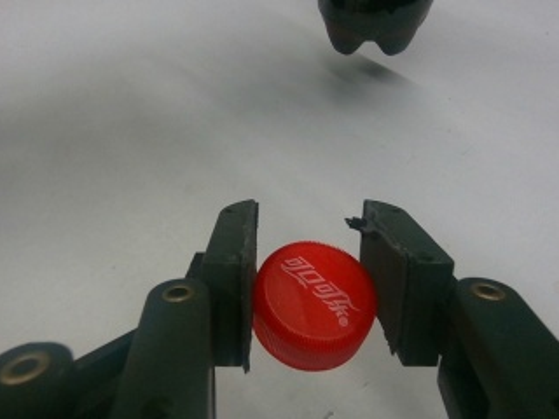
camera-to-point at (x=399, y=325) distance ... 7.7 cm
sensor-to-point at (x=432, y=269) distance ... 7.2 cm
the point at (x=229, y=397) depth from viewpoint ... 15.1 cm
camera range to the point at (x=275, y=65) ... 26.4 cm
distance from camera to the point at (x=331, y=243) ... 18.4 cm
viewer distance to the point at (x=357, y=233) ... 18.5 cm
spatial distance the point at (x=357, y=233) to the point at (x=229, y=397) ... 9.2 cm
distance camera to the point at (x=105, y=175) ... 22.5 cm
